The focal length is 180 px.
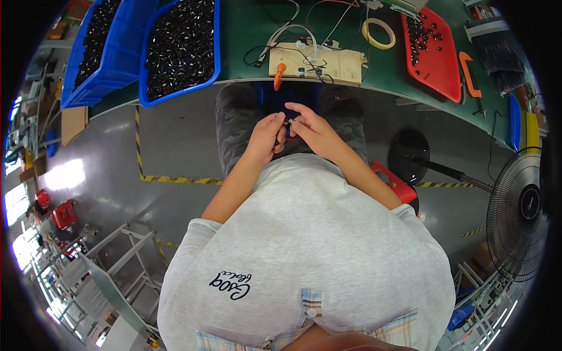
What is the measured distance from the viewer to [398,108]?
3.260 feet

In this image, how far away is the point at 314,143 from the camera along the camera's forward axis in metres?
0.36

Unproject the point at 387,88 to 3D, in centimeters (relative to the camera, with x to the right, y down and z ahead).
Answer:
(26.7, -22.0, 34.8)

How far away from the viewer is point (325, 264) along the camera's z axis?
21.5cm

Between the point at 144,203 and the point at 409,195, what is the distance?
1.93 metres

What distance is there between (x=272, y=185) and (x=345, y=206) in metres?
0.17

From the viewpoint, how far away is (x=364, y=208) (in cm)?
29.9

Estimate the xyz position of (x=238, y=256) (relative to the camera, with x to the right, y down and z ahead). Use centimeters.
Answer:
(-6.2, 11.9, 24.5)

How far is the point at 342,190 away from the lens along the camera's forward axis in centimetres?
36.2

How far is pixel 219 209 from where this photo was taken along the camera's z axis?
1.277 ft

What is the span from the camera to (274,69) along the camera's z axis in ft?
1.06

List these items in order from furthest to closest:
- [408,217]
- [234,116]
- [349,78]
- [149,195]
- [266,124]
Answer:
[149,195], [234,116], [266,124], [349,78], [408,217]

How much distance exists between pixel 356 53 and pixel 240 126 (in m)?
0.39

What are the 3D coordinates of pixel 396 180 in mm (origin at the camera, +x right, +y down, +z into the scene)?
(601, 17, 790)

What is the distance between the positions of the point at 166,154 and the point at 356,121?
1257 millimetres

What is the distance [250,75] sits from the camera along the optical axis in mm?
343

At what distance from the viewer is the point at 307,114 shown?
0.36 meters

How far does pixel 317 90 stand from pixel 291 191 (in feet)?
2.39

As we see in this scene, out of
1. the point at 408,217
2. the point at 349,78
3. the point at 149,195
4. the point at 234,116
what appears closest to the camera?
the point at 408,217

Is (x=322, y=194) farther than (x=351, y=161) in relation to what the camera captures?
No

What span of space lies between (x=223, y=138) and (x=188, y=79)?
24.3 cm

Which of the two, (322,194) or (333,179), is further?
(333,179)

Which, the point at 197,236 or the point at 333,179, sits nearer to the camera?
the point at 197,236
